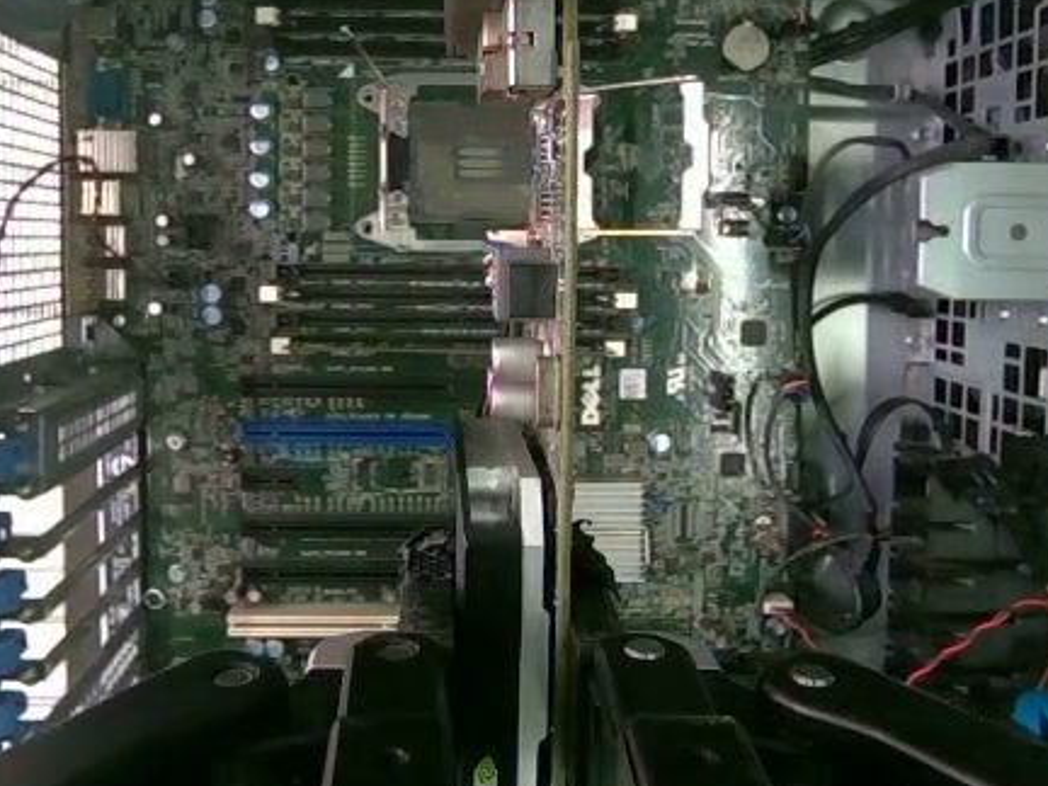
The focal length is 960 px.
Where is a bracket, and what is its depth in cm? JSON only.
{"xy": [1010, 229], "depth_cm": 33.3}
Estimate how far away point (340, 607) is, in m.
0.411
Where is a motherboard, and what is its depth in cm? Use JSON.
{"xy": [321, 229], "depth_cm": 40.6}
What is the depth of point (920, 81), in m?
0.425
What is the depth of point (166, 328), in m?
0.408
